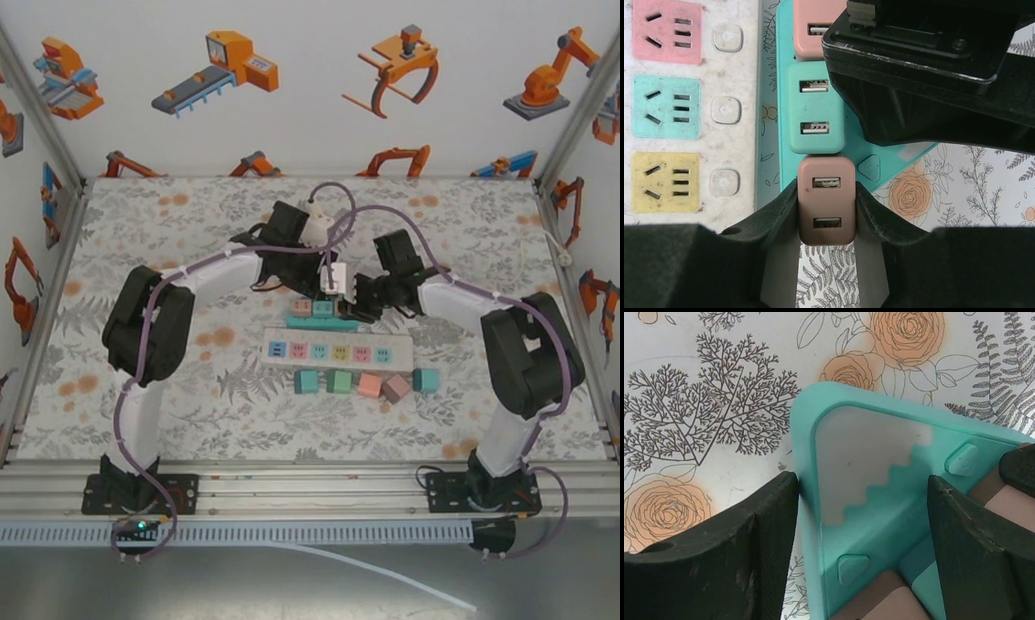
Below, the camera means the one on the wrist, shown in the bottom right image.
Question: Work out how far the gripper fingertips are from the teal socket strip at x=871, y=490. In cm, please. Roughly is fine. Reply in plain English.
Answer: The teal socket strip at x=871, y=490 lies roughly 1 centimetre from the fingertips.

